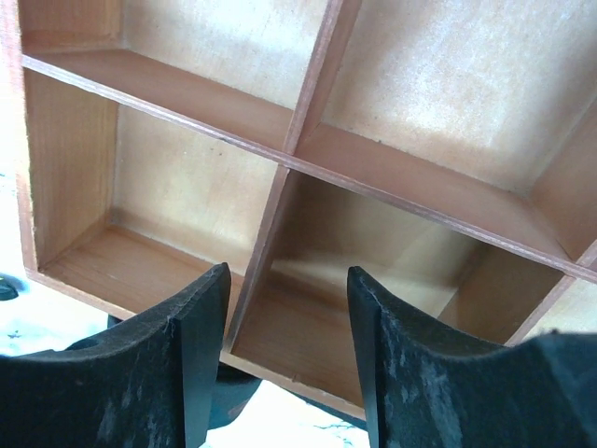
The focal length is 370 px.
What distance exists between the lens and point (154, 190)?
0.555 feet

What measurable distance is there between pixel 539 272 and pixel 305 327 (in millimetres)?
89

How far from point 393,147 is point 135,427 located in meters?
0.118

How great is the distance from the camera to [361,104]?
13.5cm

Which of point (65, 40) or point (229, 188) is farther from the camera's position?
point (229, 188)

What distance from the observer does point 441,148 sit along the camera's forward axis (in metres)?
0.136

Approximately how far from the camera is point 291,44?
131 mm

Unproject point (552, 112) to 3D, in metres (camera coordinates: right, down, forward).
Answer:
(0.085, -0.039, 0.123)

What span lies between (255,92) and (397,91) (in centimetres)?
5.4

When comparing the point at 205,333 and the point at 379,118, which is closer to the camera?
the point at 205,333

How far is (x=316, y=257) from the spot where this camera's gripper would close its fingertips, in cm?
2.1

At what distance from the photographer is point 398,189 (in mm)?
109

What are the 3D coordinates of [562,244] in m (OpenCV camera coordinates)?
(0.079, 0.005, 0.110)

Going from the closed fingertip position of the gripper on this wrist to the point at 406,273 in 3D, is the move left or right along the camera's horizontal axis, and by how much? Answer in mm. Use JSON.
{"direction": "right", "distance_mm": 51}

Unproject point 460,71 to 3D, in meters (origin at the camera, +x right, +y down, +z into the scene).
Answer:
(0.054, -0.053, 0.124)

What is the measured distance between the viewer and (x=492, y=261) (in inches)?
5.46

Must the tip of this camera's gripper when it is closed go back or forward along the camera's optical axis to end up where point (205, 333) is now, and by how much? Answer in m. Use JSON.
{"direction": "back", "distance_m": 0.039}

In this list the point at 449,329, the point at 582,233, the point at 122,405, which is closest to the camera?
the point at 122,405

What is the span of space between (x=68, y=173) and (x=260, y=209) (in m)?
0.077

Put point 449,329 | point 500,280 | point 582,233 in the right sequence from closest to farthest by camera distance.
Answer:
point 449,329 → point 582,233 → point 500,280

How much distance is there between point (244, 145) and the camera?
4.20 inches

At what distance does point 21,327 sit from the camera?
248mm

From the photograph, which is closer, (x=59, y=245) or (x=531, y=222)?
(x=531, y=222)

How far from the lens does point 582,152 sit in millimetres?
115

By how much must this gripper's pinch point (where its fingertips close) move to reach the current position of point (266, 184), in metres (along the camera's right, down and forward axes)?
(-0.009, -0.037, 0.006)

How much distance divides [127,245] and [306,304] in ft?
0.290

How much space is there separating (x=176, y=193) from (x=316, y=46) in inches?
3.90
